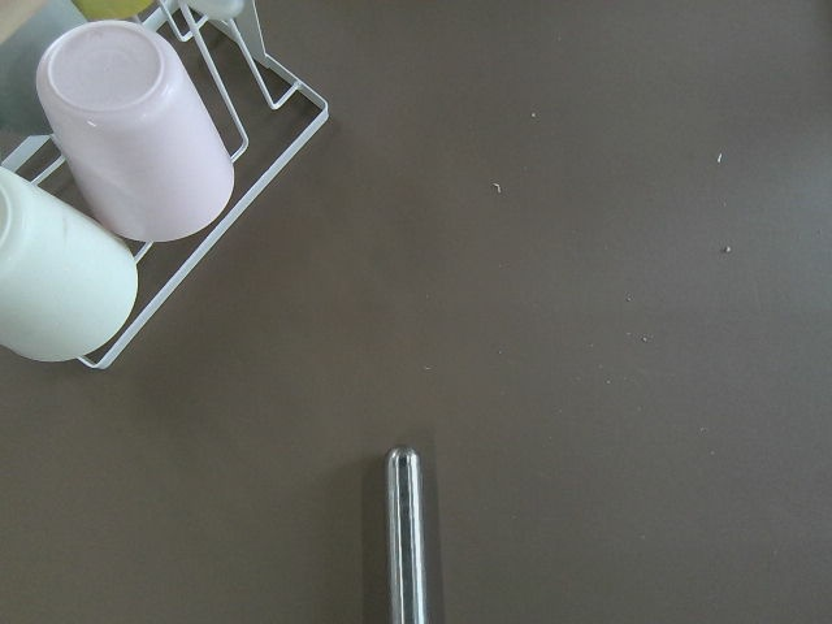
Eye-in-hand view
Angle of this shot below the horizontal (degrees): 78 deg
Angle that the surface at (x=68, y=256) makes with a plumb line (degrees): 15 deg
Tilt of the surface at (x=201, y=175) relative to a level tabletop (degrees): 77 deg
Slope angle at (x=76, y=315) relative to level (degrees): 75 deg
